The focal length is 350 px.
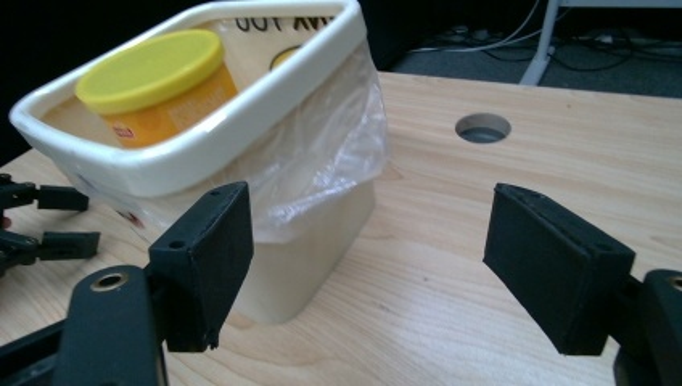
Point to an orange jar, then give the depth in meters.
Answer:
(172,113), 0.154 meters

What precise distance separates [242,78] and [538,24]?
6.174 ft

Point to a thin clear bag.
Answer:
(322, 172)

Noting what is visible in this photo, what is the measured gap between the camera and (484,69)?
5.327 feet

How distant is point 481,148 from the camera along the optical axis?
1.025ft

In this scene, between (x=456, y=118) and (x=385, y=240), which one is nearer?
(x=385, y=240)

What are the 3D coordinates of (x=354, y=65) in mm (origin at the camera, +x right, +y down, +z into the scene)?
(8, -70, 192)

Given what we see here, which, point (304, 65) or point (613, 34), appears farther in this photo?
point (613, 34)

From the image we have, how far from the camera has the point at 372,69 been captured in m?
0.208

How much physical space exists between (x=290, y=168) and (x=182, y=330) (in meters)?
0.108

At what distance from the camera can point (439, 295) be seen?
22.4cm

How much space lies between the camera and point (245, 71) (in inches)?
11.11

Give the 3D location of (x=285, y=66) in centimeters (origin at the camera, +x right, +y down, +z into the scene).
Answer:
(-2.4, -5.5, 15.3)

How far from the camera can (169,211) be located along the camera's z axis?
138 millimetres

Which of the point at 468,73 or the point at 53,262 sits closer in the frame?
the point at 53,262

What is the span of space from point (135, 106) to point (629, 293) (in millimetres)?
173

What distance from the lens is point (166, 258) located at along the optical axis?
66 mm

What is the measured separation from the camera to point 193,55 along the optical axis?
0.162m

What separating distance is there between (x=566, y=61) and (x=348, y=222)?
5.746 ft
